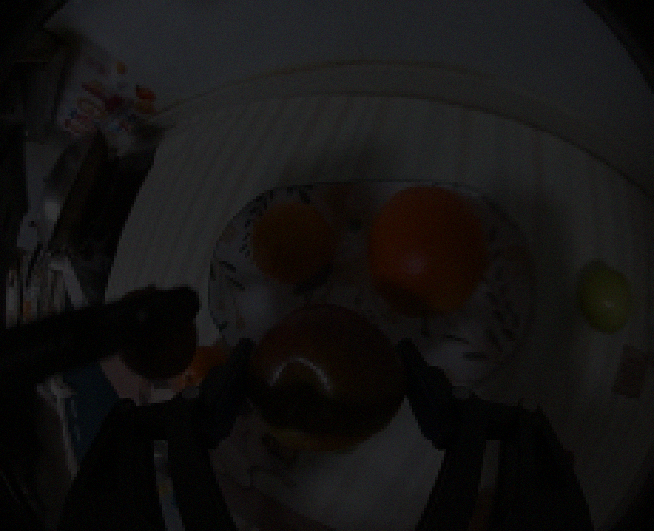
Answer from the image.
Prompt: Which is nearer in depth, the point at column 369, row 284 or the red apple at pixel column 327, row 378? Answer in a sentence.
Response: The red apple at pixel column 327, row 378 is closer to the camera.

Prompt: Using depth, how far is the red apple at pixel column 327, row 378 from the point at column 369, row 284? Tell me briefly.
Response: ~13.5 cm

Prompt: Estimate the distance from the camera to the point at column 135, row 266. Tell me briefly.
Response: Looks like 33.7 cm.

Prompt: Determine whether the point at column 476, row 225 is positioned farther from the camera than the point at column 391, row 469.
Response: No

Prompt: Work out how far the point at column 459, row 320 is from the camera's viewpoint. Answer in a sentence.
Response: The point at column 459, row 320 sits about 16.6 cm away.

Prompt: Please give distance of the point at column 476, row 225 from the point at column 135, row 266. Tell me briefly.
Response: 45.7 cm or so.

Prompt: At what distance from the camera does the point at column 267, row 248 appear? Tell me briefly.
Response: About 17.7 cm from the camera.

